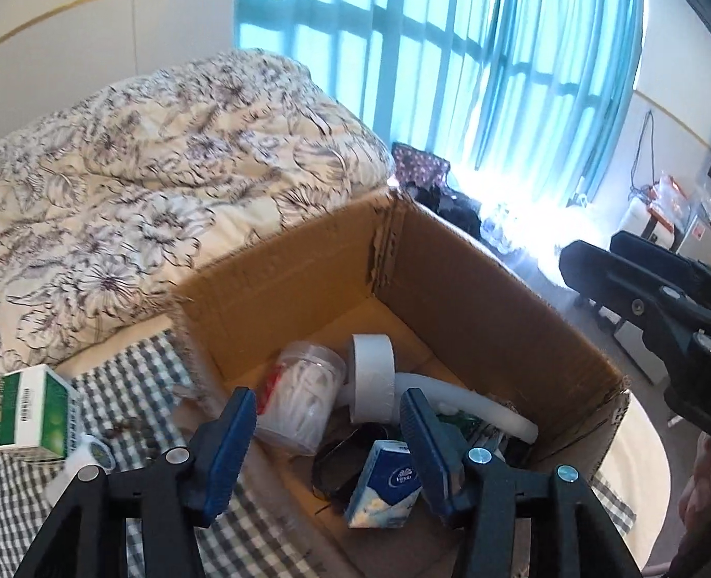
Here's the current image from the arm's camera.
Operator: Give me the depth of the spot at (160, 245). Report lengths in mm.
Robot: 335
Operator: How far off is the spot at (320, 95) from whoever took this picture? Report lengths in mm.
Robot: 545
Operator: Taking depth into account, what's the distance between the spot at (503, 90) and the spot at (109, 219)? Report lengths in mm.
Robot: 2162
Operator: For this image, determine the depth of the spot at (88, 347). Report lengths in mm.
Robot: 291
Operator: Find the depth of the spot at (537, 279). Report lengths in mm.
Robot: 1488
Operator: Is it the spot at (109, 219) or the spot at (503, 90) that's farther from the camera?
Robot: spot at (503, 90)
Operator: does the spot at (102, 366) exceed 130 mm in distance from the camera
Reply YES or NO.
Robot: YES.
